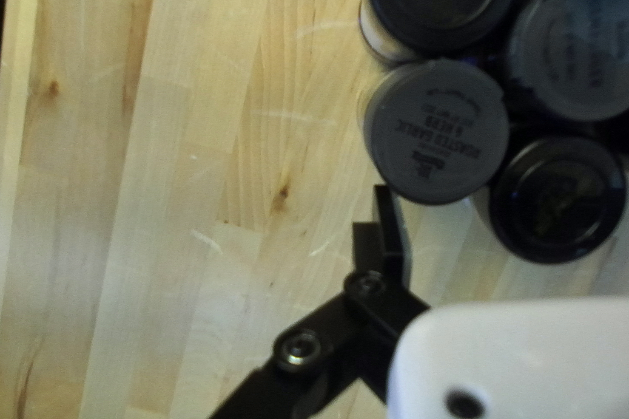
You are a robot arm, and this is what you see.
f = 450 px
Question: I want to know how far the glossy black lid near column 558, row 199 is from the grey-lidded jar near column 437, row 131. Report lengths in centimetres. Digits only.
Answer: 4.7

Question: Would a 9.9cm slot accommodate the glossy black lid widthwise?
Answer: yes

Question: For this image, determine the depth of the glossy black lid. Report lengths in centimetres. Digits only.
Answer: 14.3

